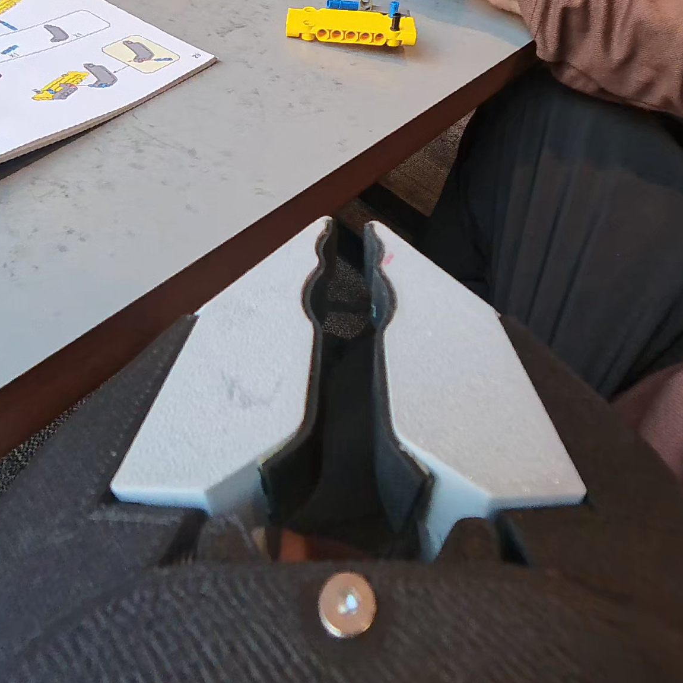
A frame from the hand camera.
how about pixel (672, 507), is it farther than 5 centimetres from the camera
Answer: yep
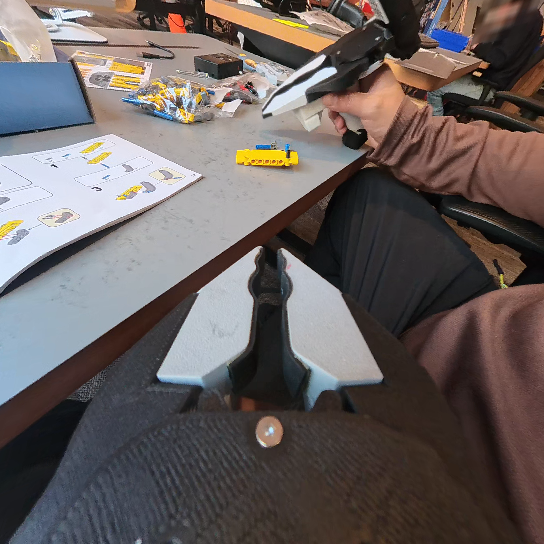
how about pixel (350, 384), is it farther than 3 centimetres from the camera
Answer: yep
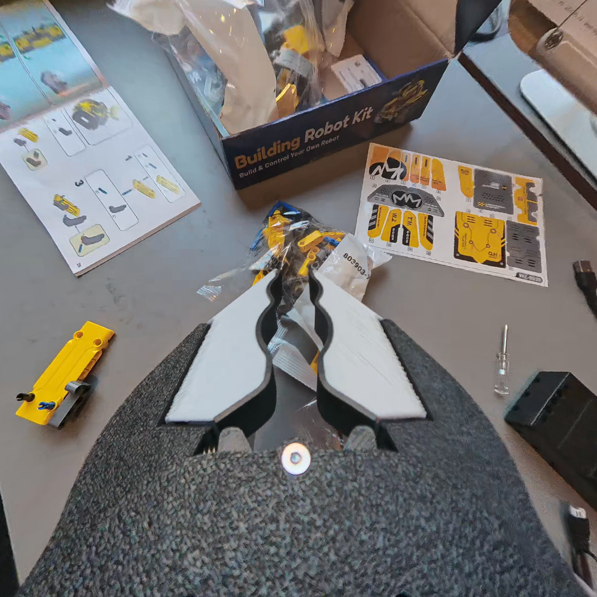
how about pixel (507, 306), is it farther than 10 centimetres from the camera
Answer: yep
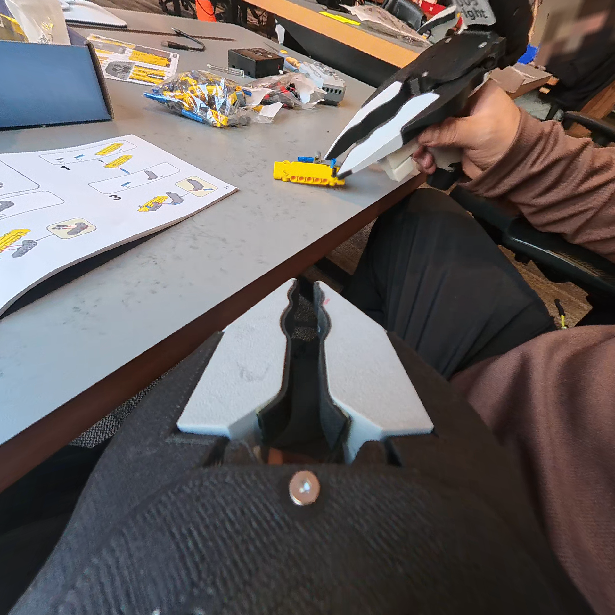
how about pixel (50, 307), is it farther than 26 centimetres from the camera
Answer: nope
